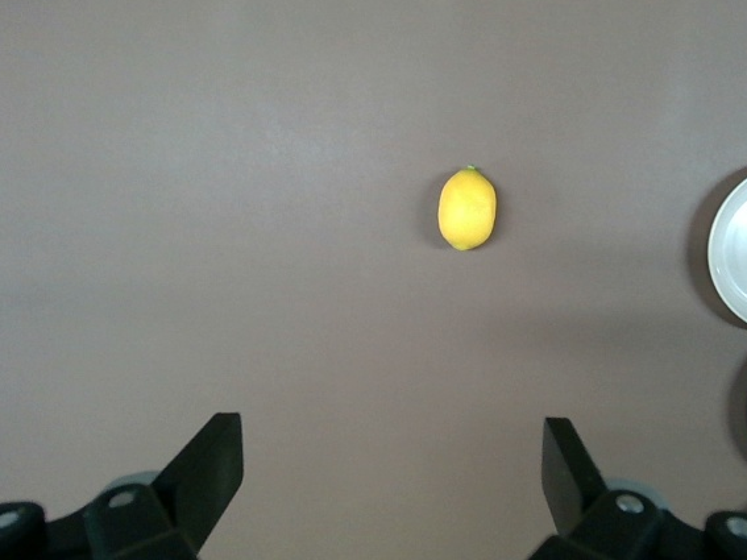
The approach-axis offset between the TCP and the lemon is 38.5 cm.
To aim the arm at the lemon, jog it 5.3 cm to the right and 8.0 cm up.
